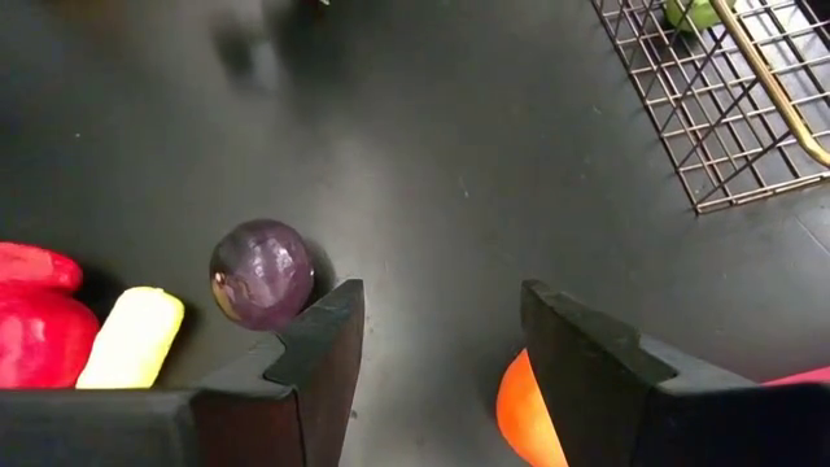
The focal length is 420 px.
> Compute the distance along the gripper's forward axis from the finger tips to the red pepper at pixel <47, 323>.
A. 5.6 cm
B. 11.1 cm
B
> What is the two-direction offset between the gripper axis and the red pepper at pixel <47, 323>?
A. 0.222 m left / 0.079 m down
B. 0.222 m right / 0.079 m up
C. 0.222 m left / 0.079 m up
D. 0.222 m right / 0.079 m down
A
